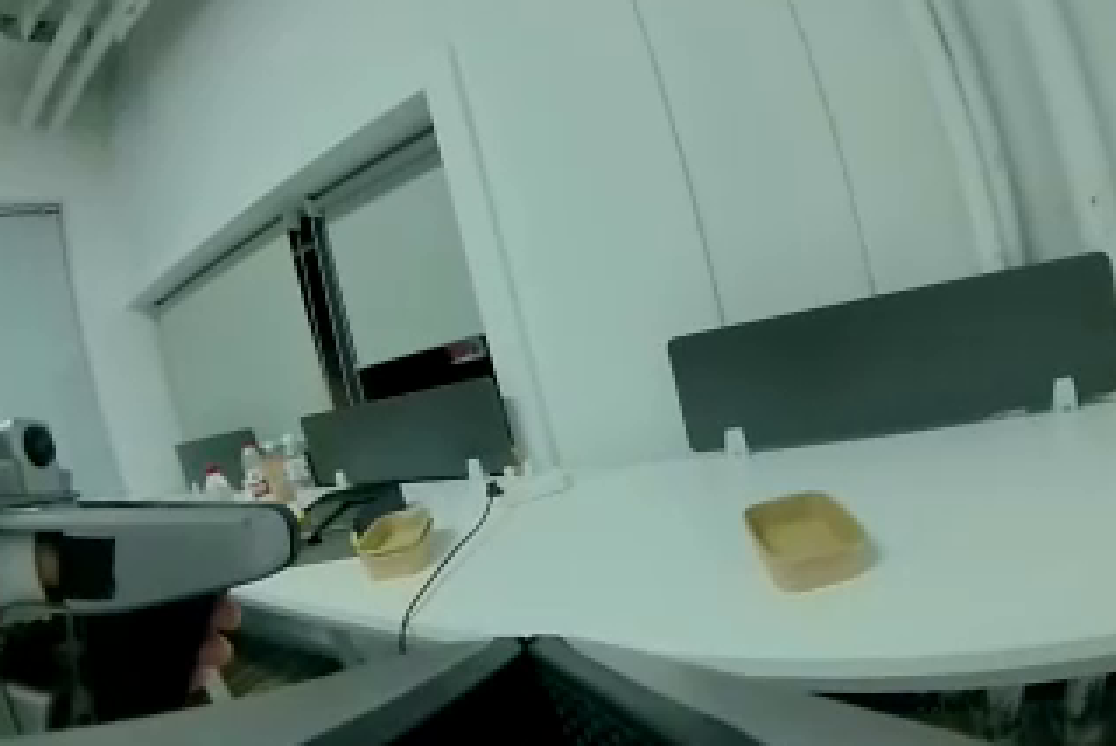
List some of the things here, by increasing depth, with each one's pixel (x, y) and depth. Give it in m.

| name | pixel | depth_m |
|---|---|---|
| brown rectangular container | [806, 544] | 0.611 |
| dark grey desk divider | [435, 432] | 1.360 |
| dark grey desk divider | [225, 450] | 2.033 |

